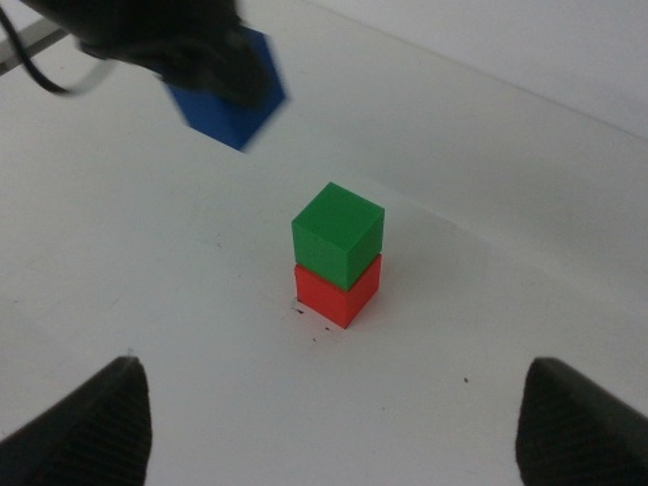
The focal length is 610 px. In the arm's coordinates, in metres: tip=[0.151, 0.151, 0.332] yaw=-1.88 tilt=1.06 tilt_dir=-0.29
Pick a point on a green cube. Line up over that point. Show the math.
Green cube: at (336, 224)
Where the gripper would land: below the picture
Offset right in the picture ≈ 0.013 m
Offset up in the picture ≈ 0.234 m
Picture right, in the arm's axes = (cos(yaw), sin(yaw)) = (cos(-1.88), sin(-1.88)) = (-0.304, -0.953)
Picture up, in the arm's axes = (-sin(yaw), cos(yaw)) = (0.953, -0.304)
Move = offset right × picture right + offset up × picture up = 0.013 × (-0.304, -0.953) + 0.234 × (0.953, -0.304) = (0.219, -0.084) m
Target = tip + move = (0.151, 0.151) + (0.219, -0.084) = (0.370, 0.067) m
Distance to move = √(0.219² + (-0.084)²) = 0.235 m
Already lined up (within 0.02 m)? 0.235 ≥ 0.02, so no
